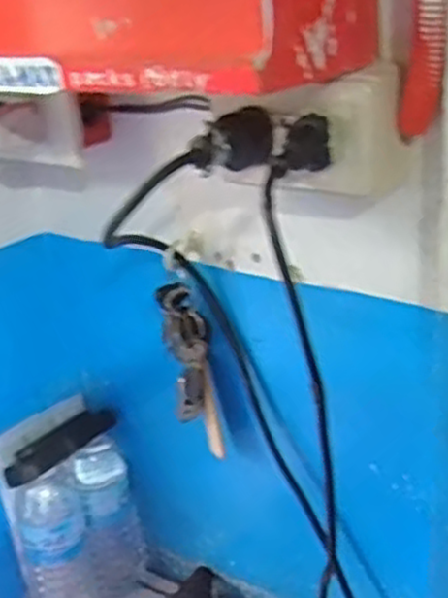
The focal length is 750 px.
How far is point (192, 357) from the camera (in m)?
0.622
